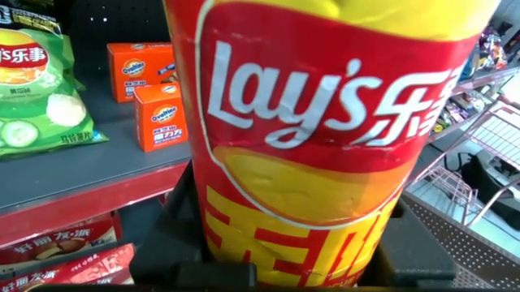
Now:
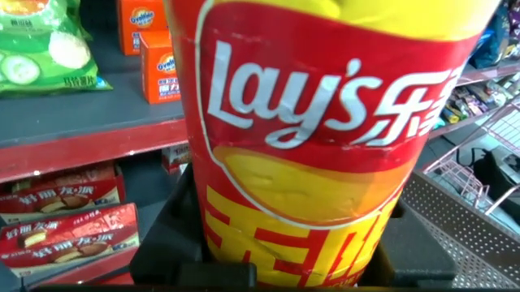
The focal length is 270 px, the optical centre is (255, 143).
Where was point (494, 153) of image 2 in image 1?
[479, 157]
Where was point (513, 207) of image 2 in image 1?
[502, 208]
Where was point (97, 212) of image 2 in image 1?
[95, 256]
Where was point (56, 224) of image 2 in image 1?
[53, 273]
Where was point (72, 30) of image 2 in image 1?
[69, 91]
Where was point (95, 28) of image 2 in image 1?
[87, 76]
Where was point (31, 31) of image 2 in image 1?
[29, 96]
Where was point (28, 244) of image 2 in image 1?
out of view
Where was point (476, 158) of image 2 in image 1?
[463, 162]
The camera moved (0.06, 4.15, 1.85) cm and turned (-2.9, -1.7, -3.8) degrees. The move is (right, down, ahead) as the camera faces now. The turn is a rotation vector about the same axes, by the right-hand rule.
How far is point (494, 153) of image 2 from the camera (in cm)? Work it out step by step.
Same point in image 1: (479, 157)
Lens distortion: small
Without the rotation = (479, 157) rotated by (2.9, 1.7, 3.8) degrees = (491, 159)
Parallax in y = 159 - 153 = 6 px, too small to triangulate
Depth by eye ≈ 185.7 cm
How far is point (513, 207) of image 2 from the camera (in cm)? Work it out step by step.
Same point in image 1: (502, 208)
Lens distortion: small
Without the rotation = (502, 208) rotated by (2.9, 1.7, 3.8) degrees = (509, 212)
Parallax in y = 212 - 207 = 5 px, too small to triangulate
Depth by eye ≈ 169.5 cm
